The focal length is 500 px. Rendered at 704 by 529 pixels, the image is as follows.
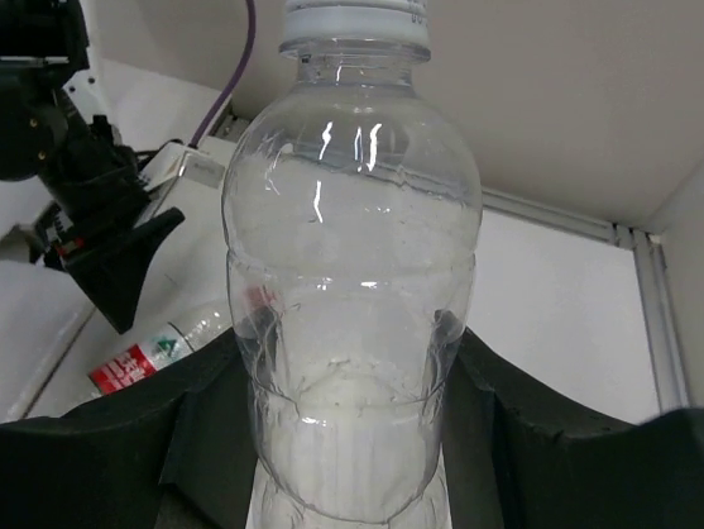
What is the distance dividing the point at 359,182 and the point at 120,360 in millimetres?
467

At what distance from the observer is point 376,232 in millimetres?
101

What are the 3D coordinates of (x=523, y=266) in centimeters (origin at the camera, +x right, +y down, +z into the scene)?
(25.1, 0.3, 71.4)

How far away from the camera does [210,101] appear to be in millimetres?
811

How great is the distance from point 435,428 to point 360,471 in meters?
0.021

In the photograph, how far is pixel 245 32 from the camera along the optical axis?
73.7cm

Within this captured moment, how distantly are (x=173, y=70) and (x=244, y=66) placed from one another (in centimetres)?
13.7

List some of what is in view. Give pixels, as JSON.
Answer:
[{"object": "clear plastic bottle", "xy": [349, 323]}]

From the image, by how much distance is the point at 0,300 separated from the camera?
0.569 m

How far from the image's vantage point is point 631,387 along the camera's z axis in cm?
62.3

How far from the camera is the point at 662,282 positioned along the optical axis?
0.744m

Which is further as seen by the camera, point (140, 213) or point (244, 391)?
point (140, 213)

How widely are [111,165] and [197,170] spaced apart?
0.237ft

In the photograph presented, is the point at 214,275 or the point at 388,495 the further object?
the point at 214,275

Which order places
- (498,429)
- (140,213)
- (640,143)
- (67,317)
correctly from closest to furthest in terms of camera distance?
(498,429) < (140,213) < (67,317) < (640,143)

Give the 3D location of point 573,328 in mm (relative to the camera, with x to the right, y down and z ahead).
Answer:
(302, 87, 664)

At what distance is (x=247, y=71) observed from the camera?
2.578 feet

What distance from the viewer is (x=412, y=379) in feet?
0.366
